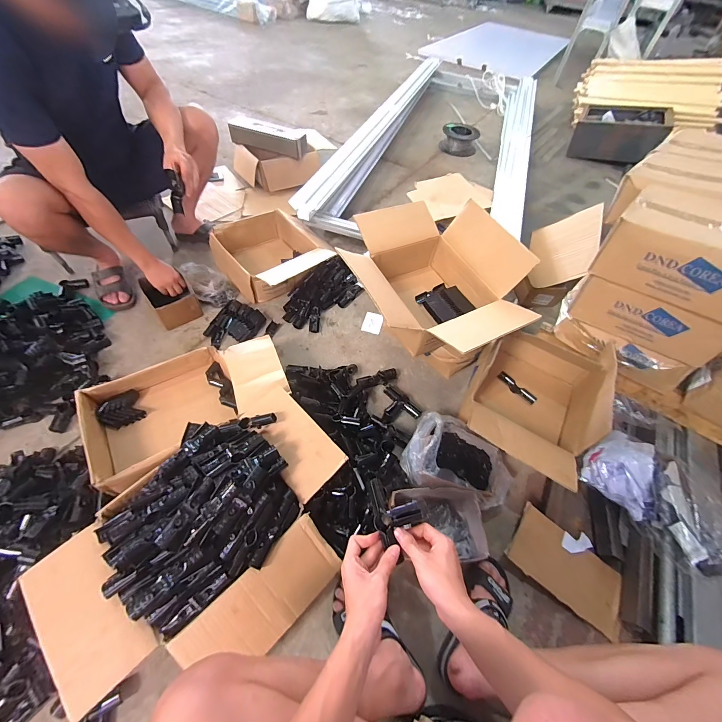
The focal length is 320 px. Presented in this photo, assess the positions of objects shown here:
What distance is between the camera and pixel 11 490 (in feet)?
2.312

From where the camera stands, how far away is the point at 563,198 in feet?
5.659

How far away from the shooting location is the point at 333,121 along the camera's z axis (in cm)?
218.4

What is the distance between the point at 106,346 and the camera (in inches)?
39.98

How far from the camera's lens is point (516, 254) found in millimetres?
878

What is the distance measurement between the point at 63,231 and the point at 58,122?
10.30 inches

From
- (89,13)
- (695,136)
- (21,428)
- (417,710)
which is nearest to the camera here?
(417,710)

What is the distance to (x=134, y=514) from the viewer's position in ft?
1.929

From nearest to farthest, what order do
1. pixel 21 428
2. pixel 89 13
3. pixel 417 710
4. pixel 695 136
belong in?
pixel 417 710 < pixel 89 13 < pixel 21 428 < pixel 695 136

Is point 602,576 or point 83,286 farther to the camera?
point 83,286

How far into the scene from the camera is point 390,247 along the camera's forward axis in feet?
3.274

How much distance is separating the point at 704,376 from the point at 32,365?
1782 millimetres

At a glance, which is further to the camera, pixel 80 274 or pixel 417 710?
pixel 80 274

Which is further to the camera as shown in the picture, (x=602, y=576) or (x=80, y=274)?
(x=80, y=274)

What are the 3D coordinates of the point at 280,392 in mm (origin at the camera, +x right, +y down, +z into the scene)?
(-201, 78, 803)

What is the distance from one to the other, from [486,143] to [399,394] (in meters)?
1.979

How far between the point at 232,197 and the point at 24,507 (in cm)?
140.4

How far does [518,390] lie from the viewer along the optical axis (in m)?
1.001

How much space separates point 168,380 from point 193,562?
51.2cm

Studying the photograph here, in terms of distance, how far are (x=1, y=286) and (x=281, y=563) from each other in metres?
1.399

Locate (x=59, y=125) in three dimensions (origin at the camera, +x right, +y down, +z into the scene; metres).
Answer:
(-0.751, -0.586, 0.802)

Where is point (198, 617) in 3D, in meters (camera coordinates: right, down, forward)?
(-0.286, 0.451, 0.565)

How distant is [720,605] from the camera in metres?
0.684
